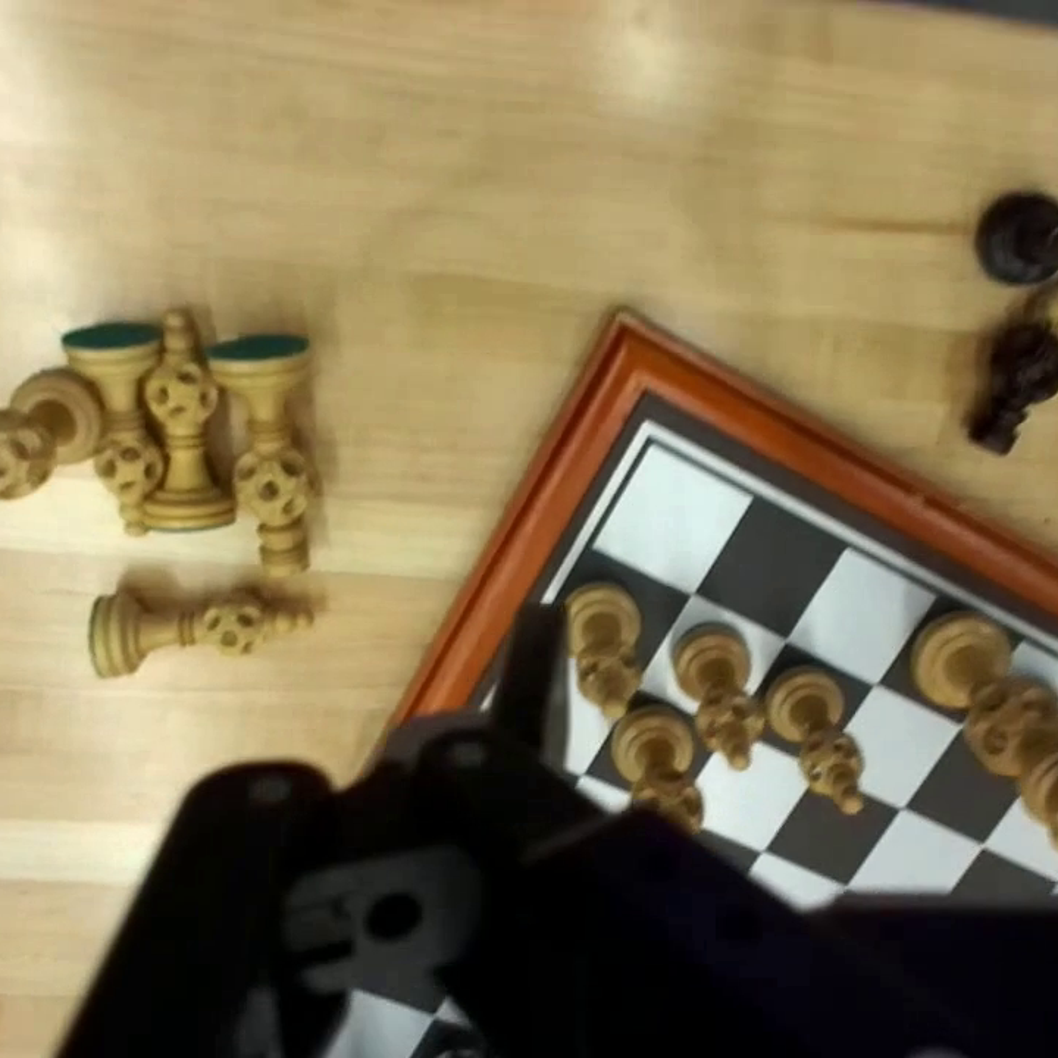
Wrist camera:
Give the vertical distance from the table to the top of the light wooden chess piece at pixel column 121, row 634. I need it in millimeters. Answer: ~30 millimeters
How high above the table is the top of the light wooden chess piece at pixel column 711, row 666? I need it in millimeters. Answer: ~57 millimeters
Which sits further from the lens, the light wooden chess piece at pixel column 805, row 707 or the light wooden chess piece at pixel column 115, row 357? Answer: the light wooden chess piece at pixel column 805, row 707
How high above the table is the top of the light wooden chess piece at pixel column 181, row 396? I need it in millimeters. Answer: ~25 millimeters
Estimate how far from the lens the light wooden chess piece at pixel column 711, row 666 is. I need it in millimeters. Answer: ~377 millimeters
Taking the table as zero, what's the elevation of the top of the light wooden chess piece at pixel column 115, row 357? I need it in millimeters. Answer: ~23 millimeters
